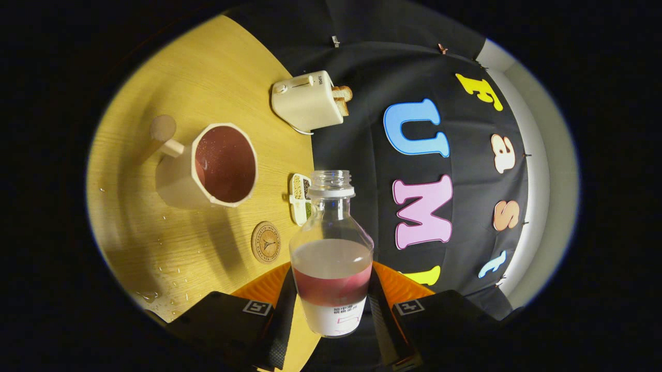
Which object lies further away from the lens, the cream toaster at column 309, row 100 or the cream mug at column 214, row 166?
cream toaster
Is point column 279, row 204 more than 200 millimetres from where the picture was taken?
Yep.
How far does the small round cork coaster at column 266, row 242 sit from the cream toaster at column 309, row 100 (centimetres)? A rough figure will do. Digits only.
38
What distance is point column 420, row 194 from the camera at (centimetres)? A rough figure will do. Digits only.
69
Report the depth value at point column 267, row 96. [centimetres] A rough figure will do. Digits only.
37
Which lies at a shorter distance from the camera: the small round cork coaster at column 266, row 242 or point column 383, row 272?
point column 383, row 272
